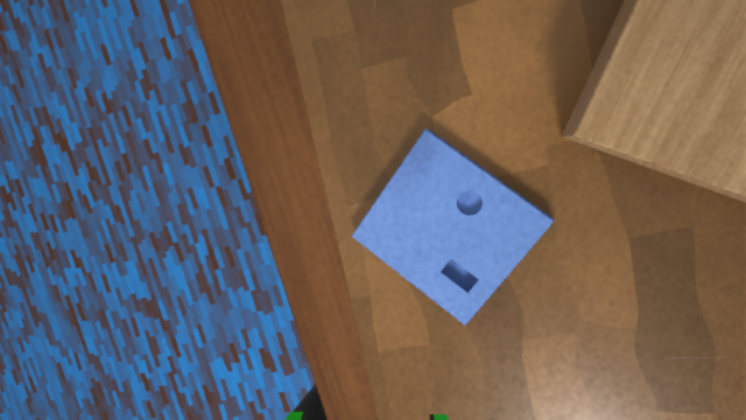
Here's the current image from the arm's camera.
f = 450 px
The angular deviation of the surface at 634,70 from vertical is 90°.
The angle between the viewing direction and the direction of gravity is 19°.
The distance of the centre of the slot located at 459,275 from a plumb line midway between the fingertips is 28mm.
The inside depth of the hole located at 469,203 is 4mm.
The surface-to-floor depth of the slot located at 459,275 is 7mm.
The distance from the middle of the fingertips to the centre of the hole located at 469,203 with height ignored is 58mm.
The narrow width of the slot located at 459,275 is 8mm.
